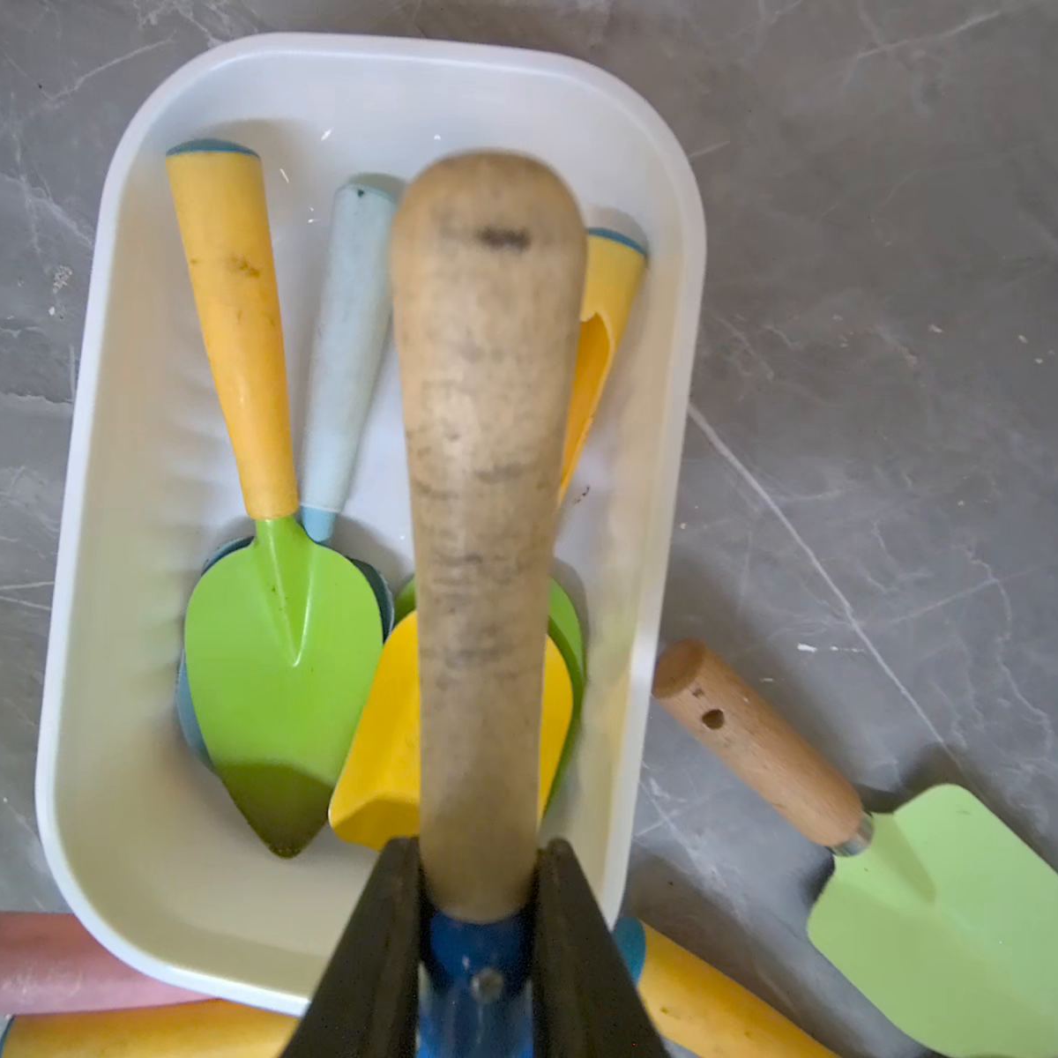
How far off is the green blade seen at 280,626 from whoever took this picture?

In camera coordinates, the green blade seen at 280,626 has a depth of 0.214 m.

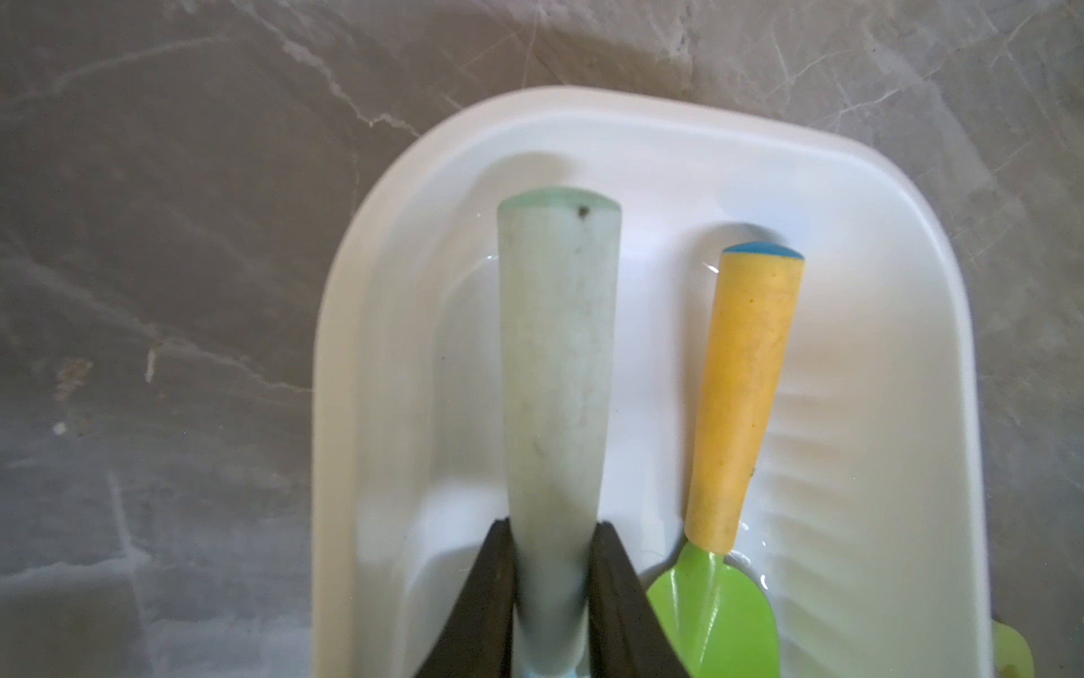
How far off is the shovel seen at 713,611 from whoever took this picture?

In camera coordinates, the shovel seen at 713,611 has a depth of 0.142 m.

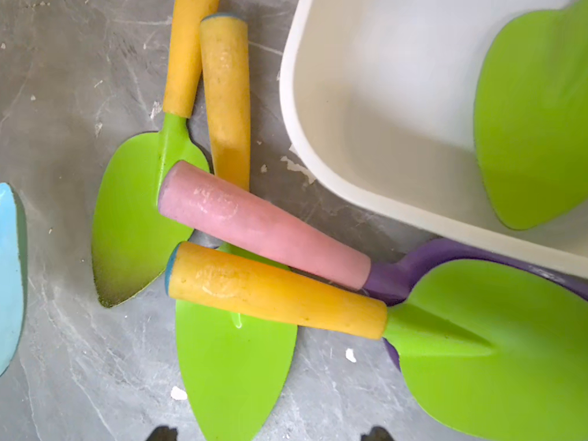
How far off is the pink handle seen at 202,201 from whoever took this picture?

In camera coordinates, the pink handle seen at 202,201 has a depth of 0.170 m.

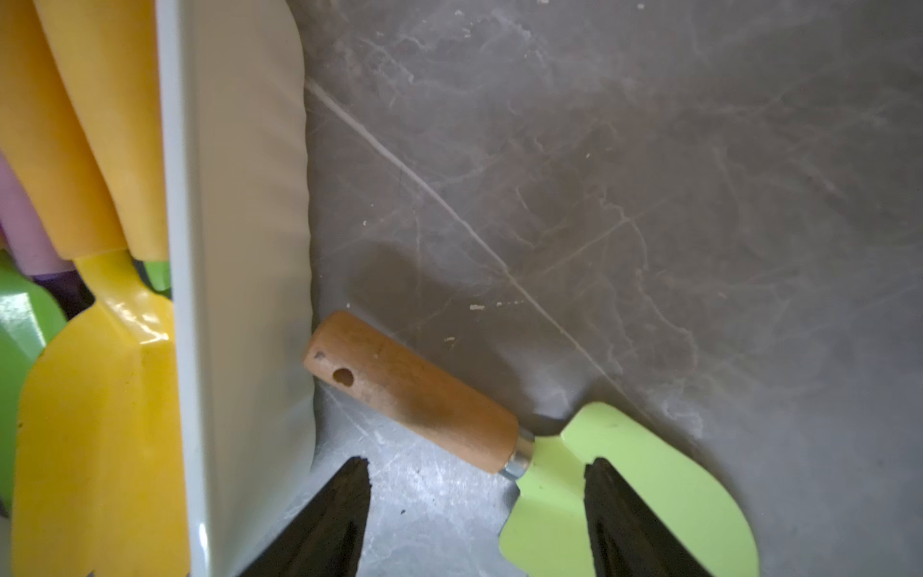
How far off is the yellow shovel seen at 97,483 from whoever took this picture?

In camera coordinates, the yellow shovel seen at 97,483 has a depth of 0.113 m.

